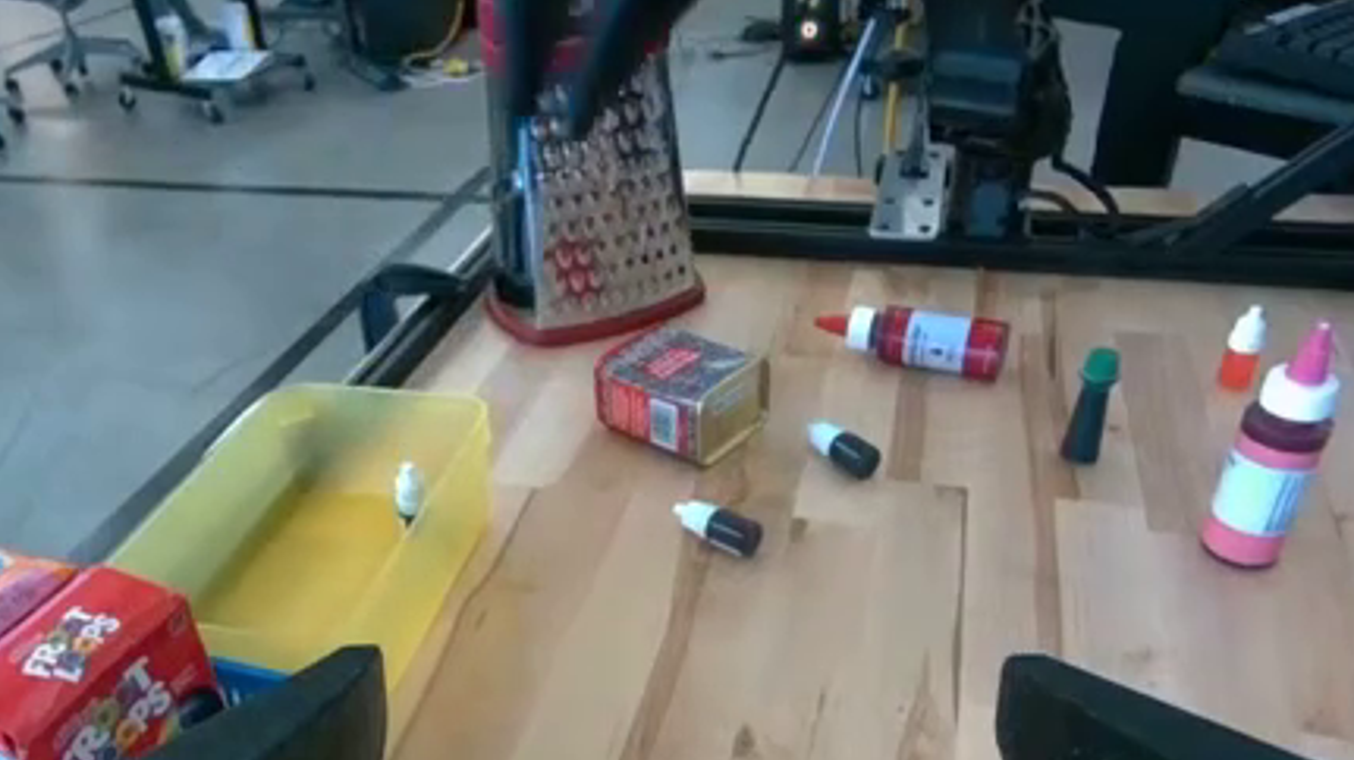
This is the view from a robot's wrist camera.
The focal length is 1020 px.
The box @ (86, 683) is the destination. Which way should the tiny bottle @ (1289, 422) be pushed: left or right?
left
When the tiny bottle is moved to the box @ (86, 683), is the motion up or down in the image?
down
